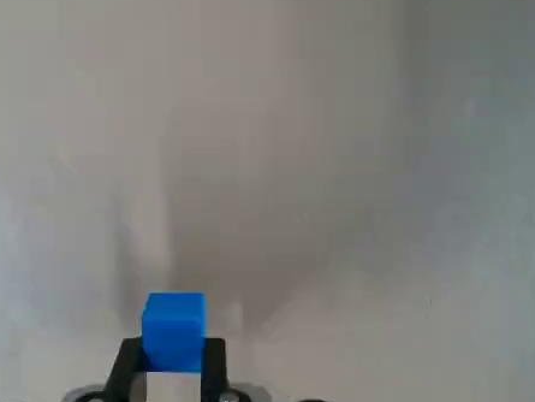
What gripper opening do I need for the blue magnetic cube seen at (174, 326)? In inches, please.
Something like 0.8 inches.
